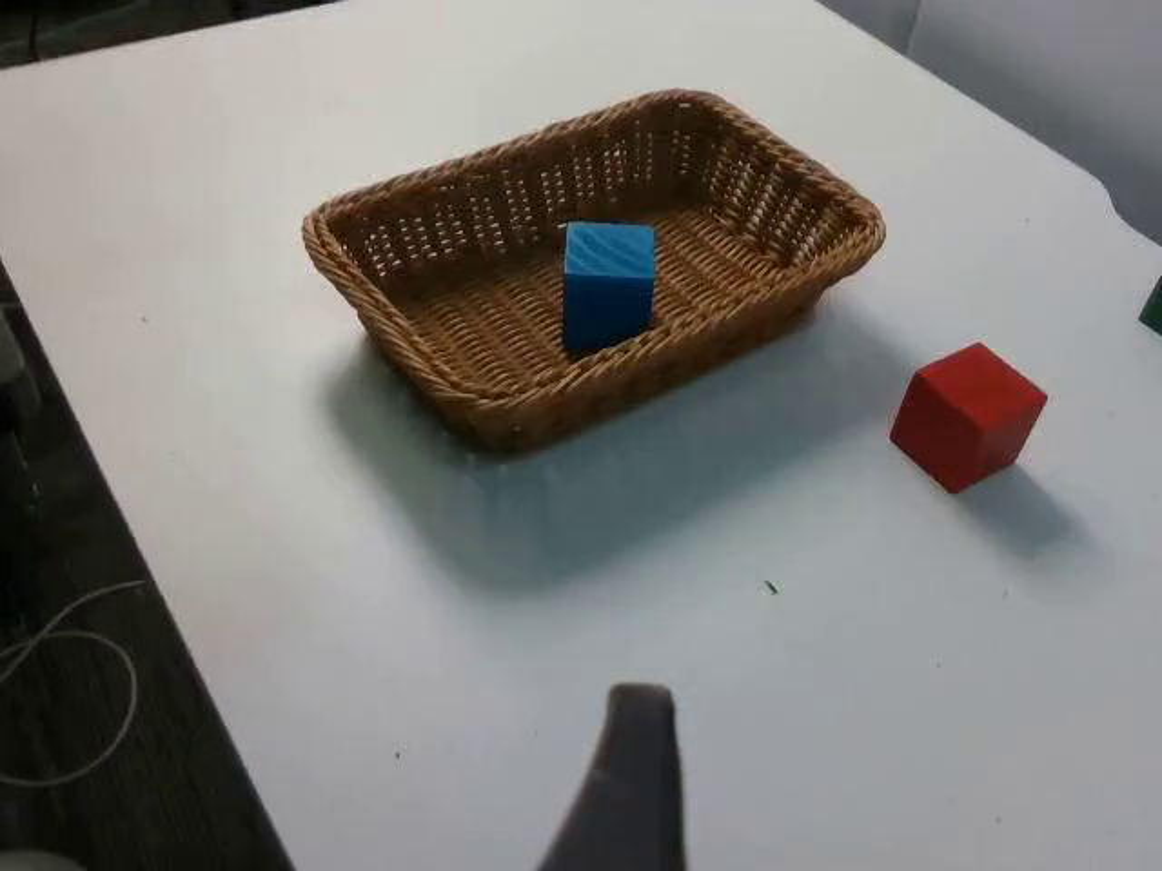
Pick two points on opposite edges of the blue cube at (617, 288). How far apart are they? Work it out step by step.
Actual size: about 4.7 cm
Opposite edges: (566, 287), (653, 290)
Size in pixels = sqrt((653 - 566)^2 + (290 - 287)^2) = 87 px
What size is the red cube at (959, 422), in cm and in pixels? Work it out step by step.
Actual size: about 6.8 cm
Opposite edges: (924, 467), (1007, 363)
Size in pixels = sqrt((1007 - 924)^2 + (467 - 363)^2) = 133 px
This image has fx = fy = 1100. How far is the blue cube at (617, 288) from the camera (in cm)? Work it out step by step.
Distance = focal length * actual size / size in pixels = 1100 * 4.7 / 87 = 59.4 cm
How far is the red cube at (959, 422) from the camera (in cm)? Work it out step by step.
Distance = focal length * actual size / size in pixels = 1100 * 6.8 / 133 = 56.2 cm
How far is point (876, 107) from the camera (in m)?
0.878
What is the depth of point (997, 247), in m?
0.755
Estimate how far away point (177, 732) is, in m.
1.389
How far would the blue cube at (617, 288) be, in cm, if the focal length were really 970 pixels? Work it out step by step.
Distance = focal length * actual size / size in pixels = 970 * 4.7 / 87 = 52.4 cm
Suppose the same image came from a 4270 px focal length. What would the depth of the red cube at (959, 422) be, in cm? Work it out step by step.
Distance = focal length * actual size / size in pixels = 4270 * 6.8 / 133 = 218.3 cm
